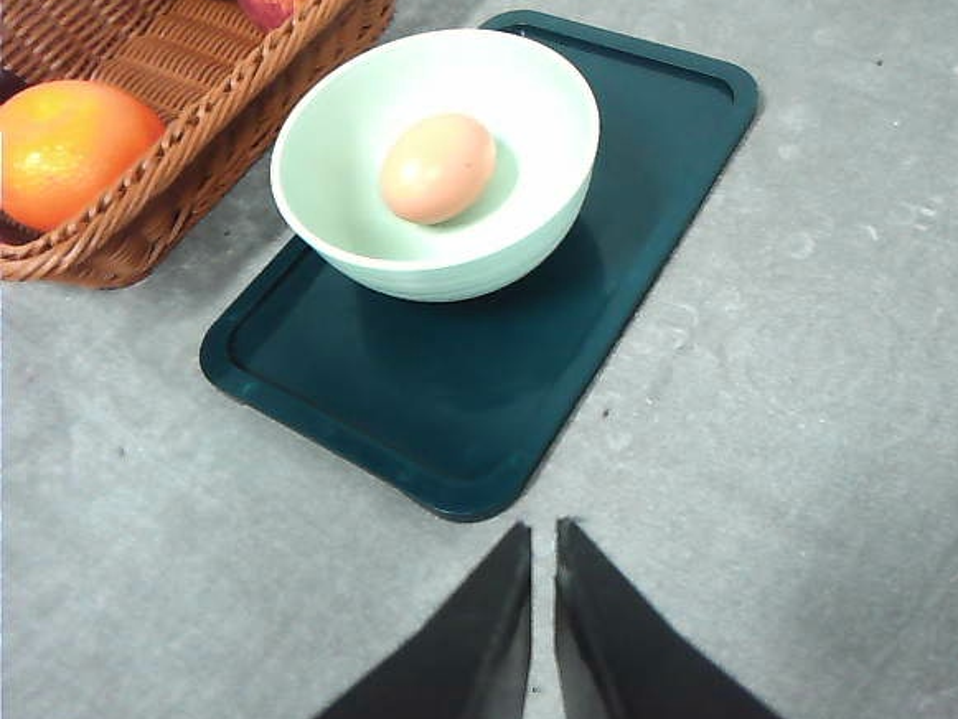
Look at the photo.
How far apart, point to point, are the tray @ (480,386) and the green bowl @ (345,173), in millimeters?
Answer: 109
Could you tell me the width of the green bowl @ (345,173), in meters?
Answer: 0.12
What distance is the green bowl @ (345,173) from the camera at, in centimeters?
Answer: 32
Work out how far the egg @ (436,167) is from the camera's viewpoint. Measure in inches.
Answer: 12
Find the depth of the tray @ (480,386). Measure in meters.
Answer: 0.31
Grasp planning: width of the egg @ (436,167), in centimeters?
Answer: 5
